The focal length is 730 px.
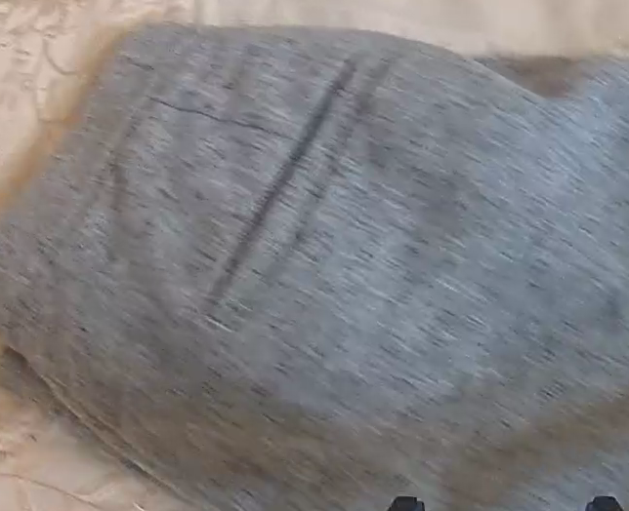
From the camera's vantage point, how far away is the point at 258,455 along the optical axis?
0.220 meters

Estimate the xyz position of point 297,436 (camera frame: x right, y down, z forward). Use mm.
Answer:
(-6, 55, 218)

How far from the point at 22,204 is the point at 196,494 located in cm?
14.6

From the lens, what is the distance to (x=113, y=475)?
9.49 inches

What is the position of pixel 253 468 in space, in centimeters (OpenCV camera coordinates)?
(-2.1, 6.5, 22.0)

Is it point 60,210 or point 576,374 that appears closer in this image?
point 576,374

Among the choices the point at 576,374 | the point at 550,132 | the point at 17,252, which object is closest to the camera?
the point at 576,374

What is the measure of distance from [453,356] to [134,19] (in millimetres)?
229

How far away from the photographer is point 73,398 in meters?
0.247

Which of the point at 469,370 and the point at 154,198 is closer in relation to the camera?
the point at 469,370

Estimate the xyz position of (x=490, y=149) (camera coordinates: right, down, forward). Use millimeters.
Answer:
(59, -37, 241)

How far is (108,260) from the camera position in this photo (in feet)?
0.842

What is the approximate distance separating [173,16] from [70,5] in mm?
70

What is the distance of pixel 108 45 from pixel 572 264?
0.238 meters

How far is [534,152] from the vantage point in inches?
9.32

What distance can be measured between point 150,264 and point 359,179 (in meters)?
0.077

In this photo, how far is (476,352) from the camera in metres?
0.217

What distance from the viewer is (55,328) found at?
0.256 m

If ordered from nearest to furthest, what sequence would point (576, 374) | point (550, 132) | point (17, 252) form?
1. point (576, 374)
2. point (550, 132)
3. point (17, 252)

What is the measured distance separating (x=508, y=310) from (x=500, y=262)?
0.053 feet

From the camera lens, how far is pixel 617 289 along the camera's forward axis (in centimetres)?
21.5

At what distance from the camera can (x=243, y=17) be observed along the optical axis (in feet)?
1.058

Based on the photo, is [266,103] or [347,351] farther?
[266,103]
